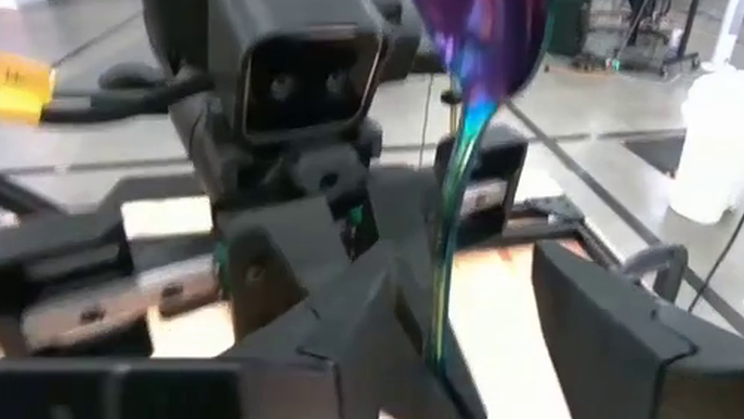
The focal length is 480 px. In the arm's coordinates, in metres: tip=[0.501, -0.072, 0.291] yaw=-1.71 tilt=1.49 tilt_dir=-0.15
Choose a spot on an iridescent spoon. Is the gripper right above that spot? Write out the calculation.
Iridescent spoon: at (477, 9)
Where the gripper would land: (472, 258)
Error right in the picture: about -0.003 m
Error up in the picture: about 0.000 m
Picture right, in the arm's axes = (cos(yaw), sin(yaw)) = (cos(-1.71), sin(-1.71)) = (-0.139, -0.990)
Picture up, in the arm's axes = (-sin(yaw), cos(yaw)) = (0.990, -0.139)
Move = error right * picture right + error up * picture up = -0.003 * (-0.139, -0.990) + 0.000 * (0.990, -0.139) = (0.000, 0.003) m
New position = tip + move = (0.501, -0.072) + (0.000, 0.003) = (0.501, -0.069) m
Distance to move = sqrt(0.000^2 + 0.003^2) = 0.003 m
Lined up (within 0.02 m)? 0.003 < 0.02, so yes
